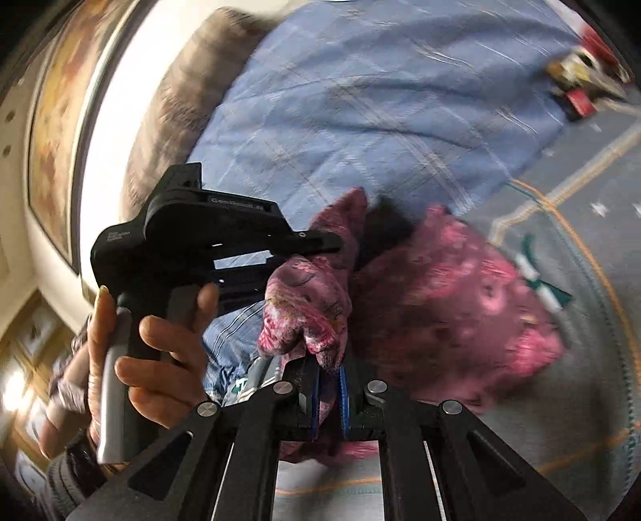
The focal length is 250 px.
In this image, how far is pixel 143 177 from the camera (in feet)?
1.564

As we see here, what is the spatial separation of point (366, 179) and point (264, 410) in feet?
1.035

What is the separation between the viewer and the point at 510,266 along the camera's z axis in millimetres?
153

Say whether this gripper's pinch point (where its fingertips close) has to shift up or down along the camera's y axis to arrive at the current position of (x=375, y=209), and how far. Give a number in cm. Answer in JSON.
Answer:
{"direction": "up", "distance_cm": 12.5}

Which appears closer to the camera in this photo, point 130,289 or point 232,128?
point 130,289

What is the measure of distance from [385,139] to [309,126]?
0.115 metres

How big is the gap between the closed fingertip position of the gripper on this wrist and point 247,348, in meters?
0.464

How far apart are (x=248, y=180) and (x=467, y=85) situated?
385 mm

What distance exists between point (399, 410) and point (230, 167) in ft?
1.490

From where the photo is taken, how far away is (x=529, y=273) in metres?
0.134

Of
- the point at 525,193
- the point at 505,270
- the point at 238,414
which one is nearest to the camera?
the point at 238,414

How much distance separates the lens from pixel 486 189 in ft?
0.832

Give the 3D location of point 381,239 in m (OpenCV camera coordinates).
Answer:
(0.083, -0.048, 0.343)

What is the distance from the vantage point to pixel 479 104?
21.8 centimetres

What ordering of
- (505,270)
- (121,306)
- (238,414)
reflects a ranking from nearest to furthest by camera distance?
(238,414) < (121,306) < (505,270)

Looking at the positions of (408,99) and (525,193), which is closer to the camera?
(525,193)

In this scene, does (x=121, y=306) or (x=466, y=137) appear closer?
(x=121, y=306)

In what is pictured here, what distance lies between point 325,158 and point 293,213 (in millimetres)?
104

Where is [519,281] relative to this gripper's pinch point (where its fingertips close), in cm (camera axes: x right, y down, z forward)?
(14.2, -3.0, 0.8)

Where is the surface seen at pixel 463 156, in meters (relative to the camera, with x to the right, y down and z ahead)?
(0.177, -0.147, 0.249)

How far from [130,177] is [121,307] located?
66.4 cm

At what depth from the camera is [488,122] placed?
0.216 m

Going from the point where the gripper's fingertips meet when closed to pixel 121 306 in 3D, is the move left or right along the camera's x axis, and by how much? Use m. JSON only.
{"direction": "left", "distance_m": 0.108}

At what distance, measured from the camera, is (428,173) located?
0.914ft

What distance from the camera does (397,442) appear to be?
0.048 m

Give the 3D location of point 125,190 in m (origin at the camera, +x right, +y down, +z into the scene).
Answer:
(-0.579, -0.244, 0.521)

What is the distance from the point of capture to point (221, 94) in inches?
15.02
